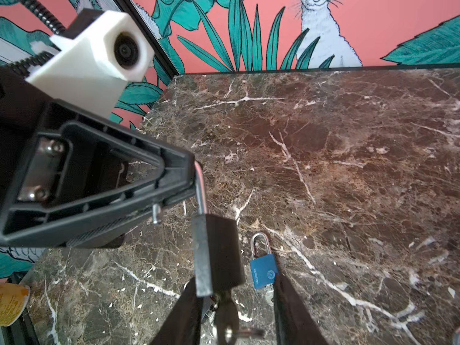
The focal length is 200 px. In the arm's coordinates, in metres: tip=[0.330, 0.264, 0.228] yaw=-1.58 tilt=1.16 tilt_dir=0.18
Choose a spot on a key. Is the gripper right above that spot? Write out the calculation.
Key: at (224, 321)
Where the gripper would land: (234, 286)
Offset right in the image ≈ -0.003 m
Offset up in the image ≈ -0.012 m
Image right, in the arm's axes = (cos(yaw), sin(yaw)) = (cos(-1.58), sin(-1.58)) = (-0.009, -1.000)
Image up, in the arm's axes = (-sin(yaw), cos(yaw)) = (1.000, -0.009)
Move = offset right · image right + offset up · image up = -0.003 · (-0.009, -1.000) + (-0.012) · (1.000, -0.009) = (-0.012, 0.003) m
Target = tip + move = (0.330, 0.264) + (-0.012, 0.003) = (0.318, 0.267) m
Length of the move = √((-0.012)² + 0.003²) = 0.012 m
Lined up (within 0.02 m)? 0.012 < 0.02, so yes
